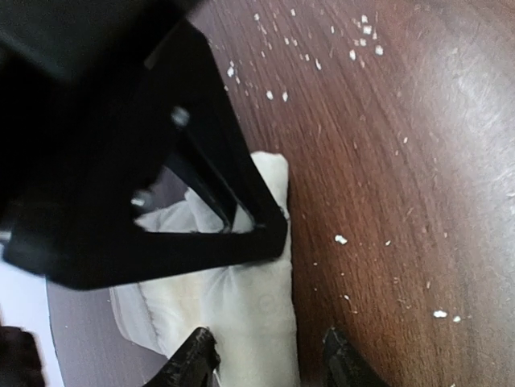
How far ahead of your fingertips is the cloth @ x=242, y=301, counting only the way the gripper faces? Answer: 0.9cm
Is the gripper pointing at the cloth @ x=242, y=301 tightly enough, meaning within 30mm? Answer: yep
